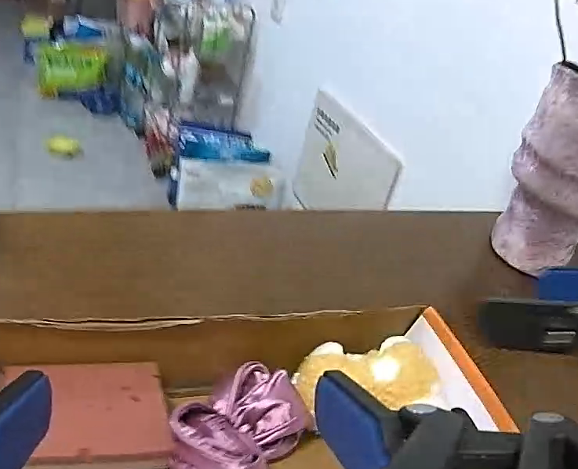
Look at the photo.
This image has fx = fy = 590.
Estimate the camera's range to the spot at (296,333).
401 millimeters
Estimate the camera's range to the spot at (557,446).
89 millimeters
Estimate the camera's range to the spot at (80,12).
2731 millimeters
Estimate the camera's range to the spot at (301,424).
363 millimeters
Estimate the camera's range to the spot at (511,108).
999 millimeters
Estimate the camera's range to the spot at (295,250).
588 millimeters
